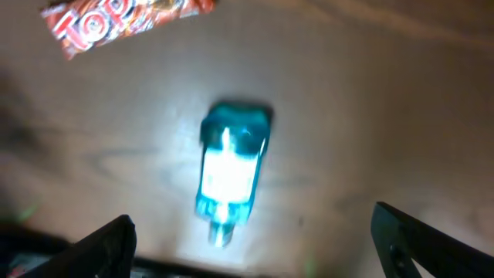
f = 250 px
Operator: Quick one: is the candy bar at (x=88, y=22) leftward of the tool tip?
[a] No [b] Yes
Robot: b
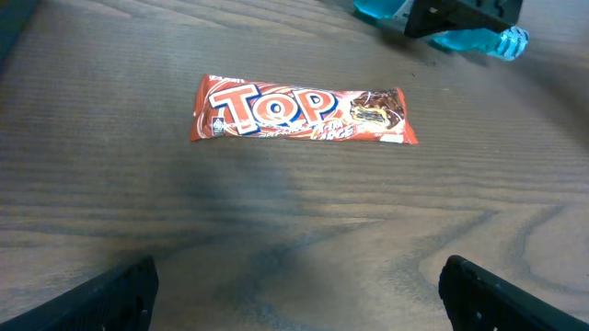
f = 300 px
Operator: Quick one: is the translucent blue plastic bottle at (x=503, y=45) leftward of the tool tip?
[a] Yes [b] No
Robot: b
